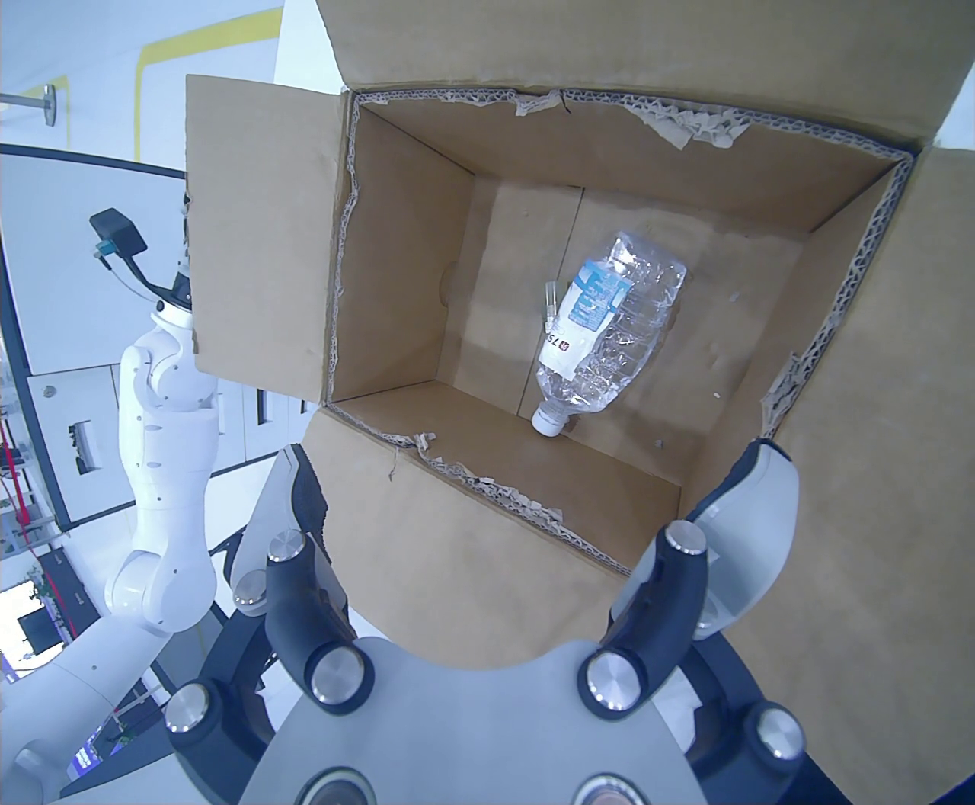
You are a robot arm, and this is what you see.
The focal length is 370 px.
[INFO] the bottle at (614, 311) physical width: 8.5cm.
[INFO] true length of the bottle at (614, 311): 18.7cm.
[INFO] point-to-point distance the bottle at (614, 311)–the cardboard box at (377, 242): 20.3cm.
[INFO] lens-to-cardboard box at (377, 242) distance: 29.9cm.
